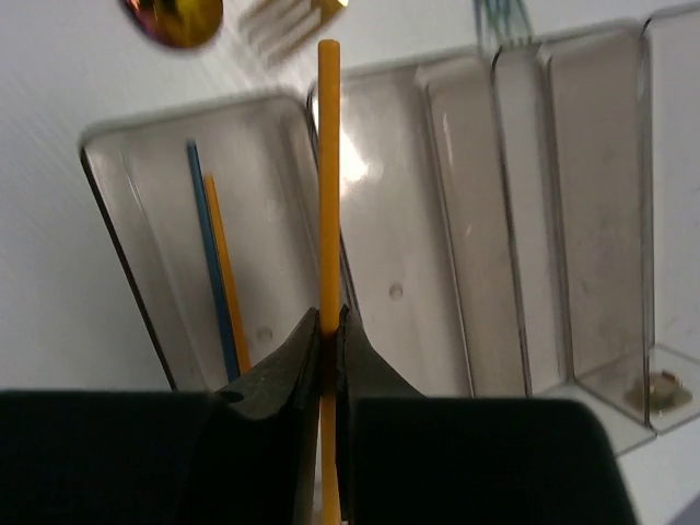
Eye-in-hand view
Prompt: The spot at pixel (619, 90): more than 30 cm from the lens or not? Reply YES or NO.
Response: NO

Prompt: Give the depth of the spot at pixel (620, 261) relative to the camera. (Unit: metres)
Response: 0.24 m

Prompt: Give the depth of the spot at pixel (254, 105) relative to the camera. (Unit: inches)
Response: 8 in

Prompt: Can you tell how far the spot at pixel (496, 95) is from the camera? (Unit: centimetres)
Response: 24 cm

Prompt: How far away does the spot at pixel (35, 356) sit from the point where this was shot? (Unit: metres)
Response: 0.20 m

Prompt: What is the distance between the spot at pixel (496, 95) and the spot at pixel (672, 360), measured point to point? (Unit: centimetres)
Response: 23 cm

